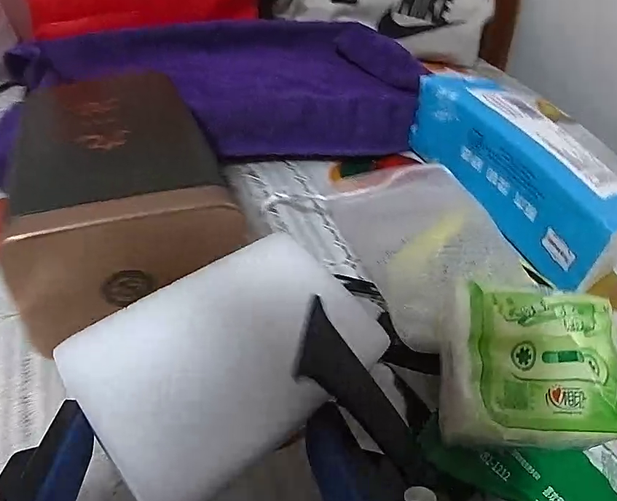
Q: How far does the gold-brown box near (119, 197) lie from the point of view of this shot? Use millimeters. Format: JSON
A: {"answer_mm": 127}
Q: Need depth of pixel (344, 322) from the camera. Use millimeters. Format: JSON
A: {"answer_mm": 126}
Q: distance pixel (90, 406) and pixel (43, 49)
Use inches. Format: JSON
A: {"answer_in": 15}
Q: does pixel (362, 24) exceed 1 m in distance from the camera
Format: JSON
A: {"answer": false}
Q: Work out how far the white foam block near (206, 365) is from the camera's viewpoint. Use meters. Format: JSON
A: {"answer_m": 0.10}
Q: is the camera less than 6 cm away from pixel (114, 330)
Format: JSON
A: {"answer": false}
